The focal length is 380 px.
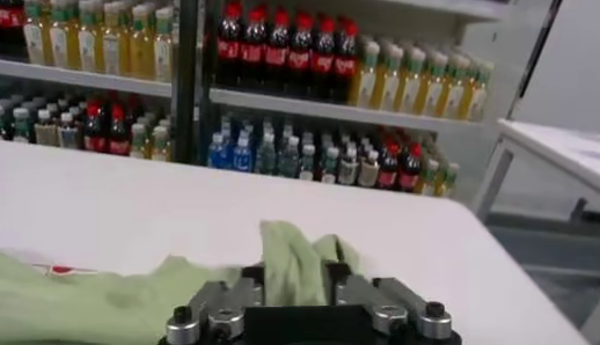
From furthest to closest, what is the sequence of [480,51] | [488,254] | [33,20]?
1. [480,51]
2. [33,20]
3. [488,254]

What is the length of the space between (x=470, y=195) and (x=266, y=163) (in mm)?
725

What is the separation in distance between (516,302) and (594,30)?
1925 mm

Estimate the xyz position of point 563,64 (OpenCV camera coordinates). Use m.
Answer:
(1.207, -0.495, 1.789)

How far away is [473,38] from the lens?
1.431m

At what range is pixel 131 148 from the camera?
1.218 metres

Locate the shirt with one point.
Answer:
[28, 307]

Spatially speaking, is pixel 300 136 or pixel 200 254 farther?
pixel 300 136

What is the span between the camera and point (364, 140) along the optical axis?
4.545 feet

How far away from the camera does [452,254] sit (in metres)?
0.406

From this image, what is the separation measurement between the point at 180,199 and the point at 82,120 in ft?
3.260

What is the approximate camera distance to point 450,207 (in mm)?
506

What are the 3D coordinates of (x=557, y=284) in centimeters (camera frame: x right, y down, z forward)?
(83.0, 36.1, 123.0)

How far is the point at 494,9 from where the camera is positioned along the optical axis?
1152mm

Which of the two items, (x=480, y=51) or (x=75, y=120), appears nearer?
(x=75, y=120)

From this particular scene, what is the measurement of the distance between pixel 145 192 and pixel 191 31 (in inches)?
28.48

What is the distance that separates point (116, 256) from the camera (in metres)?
0.312

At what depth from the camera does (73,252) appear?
1.004 feet
